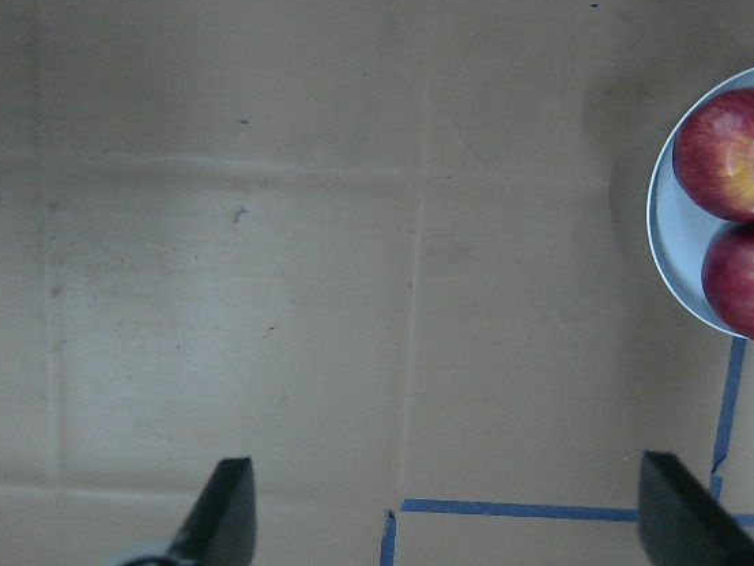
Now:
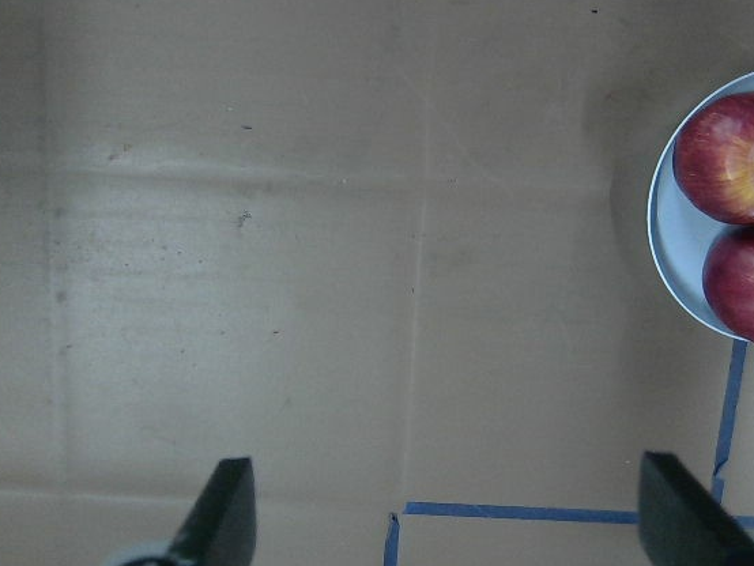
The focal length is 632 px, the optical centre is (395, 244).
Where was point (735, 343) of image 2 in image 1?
[734, 341]
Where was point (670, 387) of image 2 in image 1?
[668, 384]
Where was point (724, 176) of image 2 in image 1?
[724, 172]
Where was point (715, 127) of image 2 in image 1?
[715, 123]
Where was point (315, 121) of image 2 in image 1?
[312, 116]
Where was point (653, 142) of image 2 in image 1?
[653, 137]
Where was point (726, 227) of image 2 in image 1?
[725, 224]
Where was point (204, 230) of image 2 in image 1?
[200, 225]
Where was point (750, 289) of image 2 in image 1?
[750, 286]
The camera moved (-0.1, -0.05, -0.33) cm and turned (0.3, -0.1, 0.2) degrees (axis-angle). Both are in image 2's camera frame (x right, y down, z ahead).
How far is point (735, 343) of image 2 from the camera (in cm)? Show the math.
Same point in image 1: (734, 341)
Lens distortion: small
Without the rotation = (734, 341) rotated by (-0.3, 0.1, -0.2) degrees = (736, 343)
Shift in x = 736 - 735 = 1 px, too small to triangulate
Estimated depth: about 44.3 cm
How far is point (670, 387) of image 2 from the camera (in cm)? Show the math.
Same point in image 1: (668, 384)
Lens distortion: small
Without the rotation = (668, 384) rotated by (-0.3, 0.1, -0.2) degrees = (670, 387)
Shift in x = 670 - 670 = 0 px, too small to triangulate
Estimated depth: about 44.8 cm
